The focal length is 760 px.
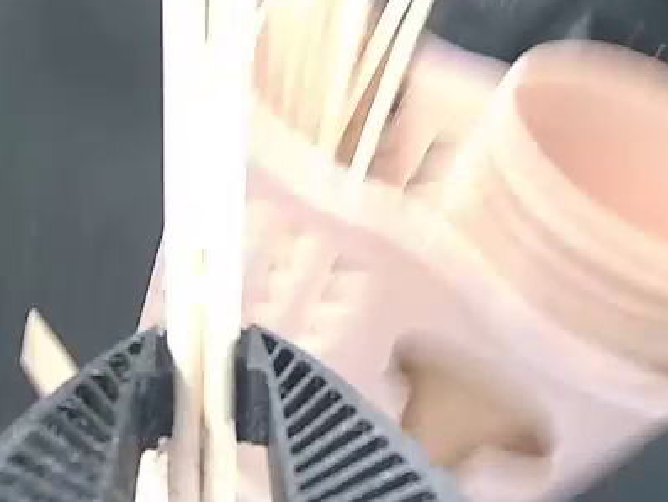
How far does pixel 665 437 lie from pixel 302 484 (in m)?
0.317

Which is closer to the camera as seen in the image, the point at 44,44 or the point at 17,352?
the point at 17,352

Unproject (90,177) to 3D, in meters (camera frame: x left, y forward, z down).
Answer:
(0.110, 0.335, -0.033)

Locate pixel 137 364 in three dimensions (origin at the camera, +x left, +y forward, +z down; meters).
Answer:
(0.029, 0.112, 0.017)

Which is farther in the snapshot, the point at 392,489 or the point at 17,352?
the point at 17,352

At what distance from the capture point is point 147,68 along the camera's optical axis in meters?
0.396

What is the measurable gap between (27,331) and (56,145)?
9.6cm

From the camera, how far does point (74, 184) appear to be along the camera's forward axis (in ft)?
1.082

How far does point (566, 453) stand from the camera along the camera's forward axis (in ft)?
0.704

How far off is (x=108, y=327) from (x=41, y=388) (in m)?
0.036

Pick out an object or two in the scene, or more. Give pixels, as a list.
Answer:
- held chopsticks (199,98)
- basket (335,267)

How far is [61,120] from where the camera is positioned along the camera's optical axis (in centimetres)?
34.9

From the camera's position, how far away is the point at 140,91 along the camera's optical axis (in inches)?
15.01

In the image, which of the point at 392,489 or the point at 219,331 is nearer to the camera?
the point at 392,489

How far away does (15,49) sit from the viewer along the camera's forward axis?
0.370 m

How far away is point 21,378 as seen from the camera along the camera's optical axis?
0.273m

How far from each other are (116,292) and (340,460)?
23.1 cm

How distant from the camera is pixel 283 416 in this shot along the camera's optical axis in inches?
4.15
